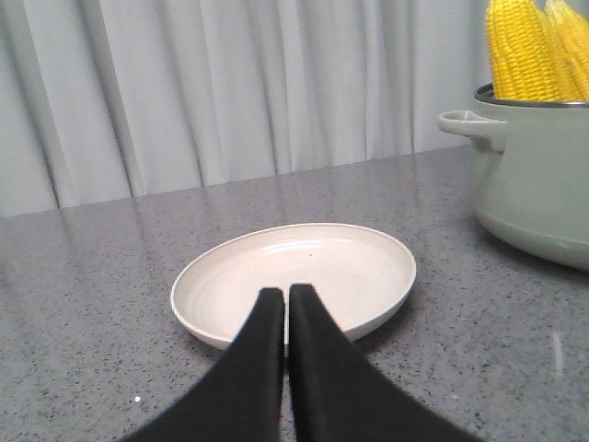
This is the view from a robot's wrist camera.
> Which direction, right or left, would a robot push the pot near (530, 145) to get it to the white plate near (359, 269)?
left
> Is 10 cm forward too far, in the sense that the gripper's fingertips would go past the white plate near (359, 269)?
no
